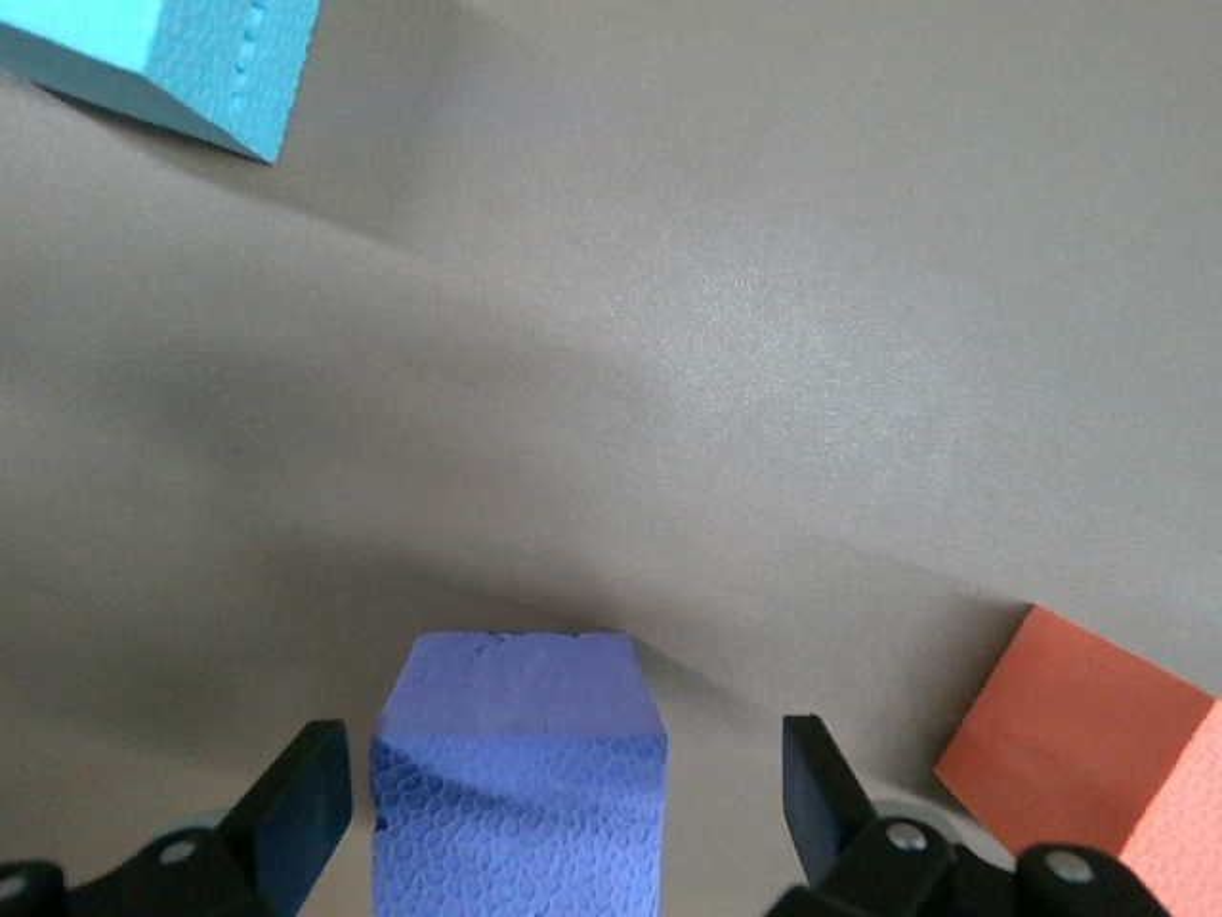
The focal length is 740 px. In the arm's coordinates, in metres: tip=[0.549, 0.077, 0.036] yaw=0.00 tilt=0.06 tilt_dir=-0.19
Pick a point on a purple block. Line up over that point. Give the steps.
Purple block: at (518, 774)
Where the gripper would land: (566, 730)
Offset right in the picture: about -0.010 m
Offset up in the picture: about 0.000 m
Picture right, in the arm's axes = (cos(yaw), sin(yaw)) = (cos(0.00), sin(0.00)) = (1.000, 0.000)
Picture up, in the arm's axes = (-sin(yaw), cos(yaw)) = (0.000, 1.000)
Move = offset right * picture right + offset up * picture up = -0.010 * (1.000, 0.000) + 0.000 * (0.000, 1.000) = (-0.010, 0.000) m
Goal = tip + move = (0.549, 0.077) + (-0.010, 0.000) = (0.539, 0.077) m
Length of the move = sqrt((-0.010)^2 + 0.000^2) = 0.010 m
Already lined up (within 0.02 m)? 0.010 < 0.02, so yes
